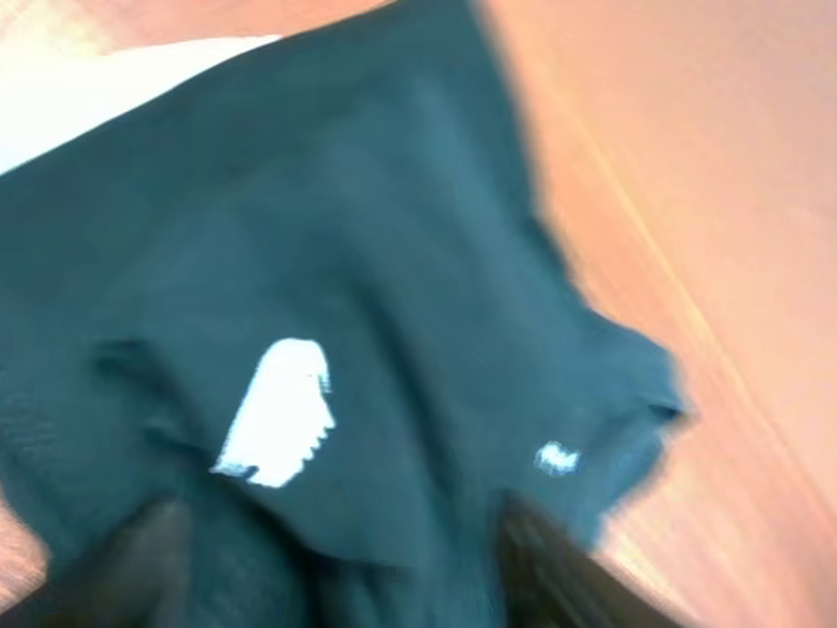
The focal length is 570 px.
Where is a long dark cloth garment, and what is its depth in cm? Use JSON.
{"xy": [283, 227], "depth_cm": 17.3}
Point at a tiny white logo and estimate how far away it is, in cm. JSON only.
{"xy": [555, 459], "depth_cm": 21.1}
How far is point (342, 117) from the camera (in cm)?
19.9
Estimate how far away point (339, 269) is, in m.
0.178
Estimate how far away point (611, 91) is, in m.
0.415
